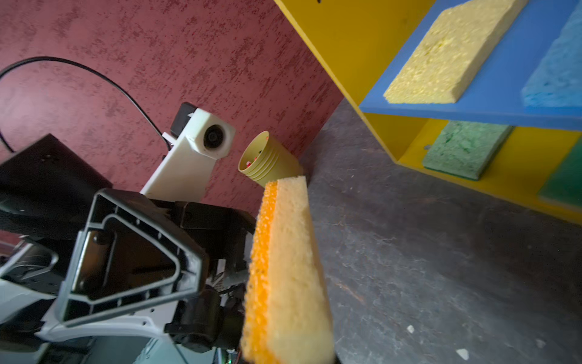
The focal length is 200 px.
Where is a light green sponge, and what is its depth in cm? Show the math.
Location: (467, 143)
Edge pixels: (443, 129), (489, 161)
Apparent size = √((489 - 443)² + (161 - 129)²) = 56 px
True size ≈ 7.3 cm
Distance from the camera = focal length · true size / apparent size = 200 · 7.3 / 56 = 26.1 cm
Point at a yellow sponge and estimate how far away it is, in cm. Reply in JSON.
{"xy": [437, 73], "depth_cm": 20.0}
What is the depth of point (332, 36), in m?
0.255
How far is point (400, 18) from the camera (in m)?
0.282
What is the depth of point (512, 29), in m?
0.184
